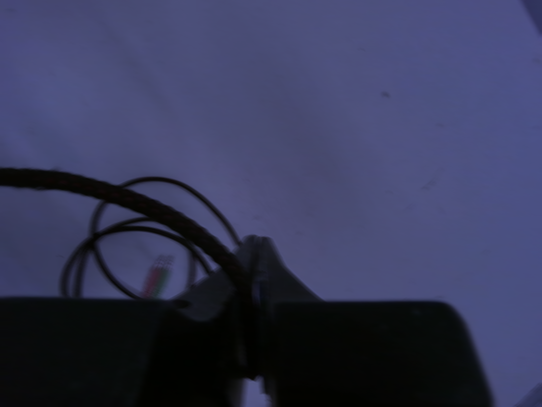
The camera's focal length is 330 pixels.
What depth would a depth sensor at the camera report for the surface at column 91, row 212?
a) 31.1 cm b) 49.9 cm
a
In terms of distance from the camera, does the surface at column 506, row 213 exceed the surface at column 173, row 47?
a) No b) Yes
b
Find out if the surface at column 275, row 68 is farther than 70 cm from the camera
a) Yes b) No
b
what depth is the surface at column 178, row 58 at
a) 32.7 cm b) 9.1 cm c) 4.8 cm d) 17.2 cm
a
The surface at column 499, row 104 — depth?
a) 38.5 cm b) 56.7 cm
a
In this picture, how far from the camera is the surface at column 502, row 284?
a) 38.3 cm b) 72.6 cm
a
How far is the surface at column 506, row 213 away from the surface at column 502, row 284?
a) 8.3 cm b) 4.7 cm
a
